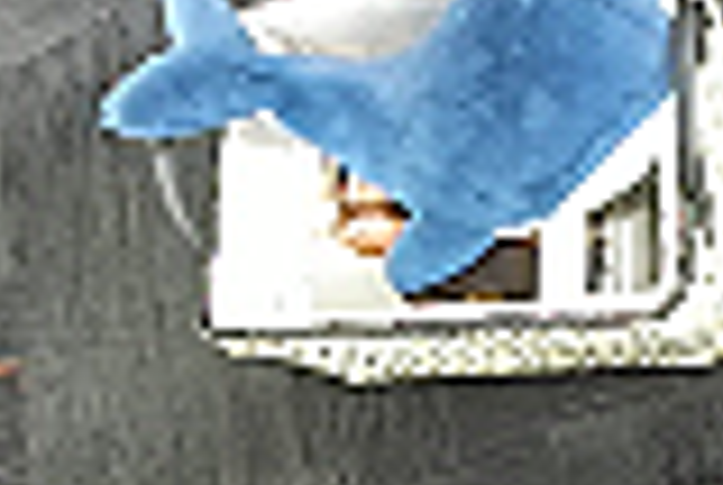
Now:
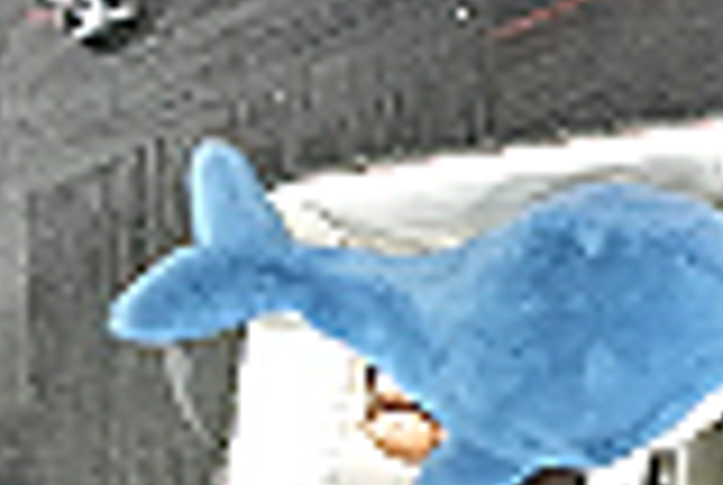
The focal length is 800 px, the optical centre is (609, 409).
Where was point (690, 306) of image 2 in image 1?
[610, 45]
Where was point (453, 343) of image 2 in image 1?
[413, 114]
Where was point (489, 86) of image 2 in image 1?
out of view
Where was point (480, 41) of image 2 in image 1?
out of view
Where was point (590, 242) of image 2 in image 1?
out of view
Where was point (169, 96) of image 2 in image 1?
out of view
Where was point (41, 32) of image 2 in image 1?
out of view
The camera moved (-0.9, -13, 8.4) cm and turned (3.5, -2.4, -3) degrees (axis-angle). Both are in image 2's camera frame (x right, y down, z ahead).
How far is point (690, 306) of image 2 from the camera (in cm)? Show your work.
Match in image 1: (610, 45)
Lens distortion: small
Without the rotation = (610, 45) rotated by (-3.5, 2.4, 3) degrees = (660, 103)
Shift in y = 103 - 306 = -203 px
Pixels from centre = 103 - 409 = -306 px
Depth = (focal length * move down - pixels from centre * move ahead) / shift = (800 * (-13) - (-306) * 8.4) / (-203) = (-10400 - (-2570.4)) / (-203) = -7829.6 / (-203) = 38.6 cm
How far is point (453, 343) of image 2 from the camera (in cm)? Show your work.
Match in image 1: (413, 114)
Lens distortion: small
Without the rotation = (413, 114) rotated by (-3.5, 2.4, 3) degrees = (466, 162)
Shift in y = 162 - 343 = -181 px
Pixels from centre = 162 - 409 = -247 px
Depth = (focal length * move down - pixels from centre * move ahead) / shift = (800 * (-13) - (-247) * 8.4) / (-181) = (-10400 - (-2074.8)) / (-181) = -8325.2 / (-181) = 46.0 cm
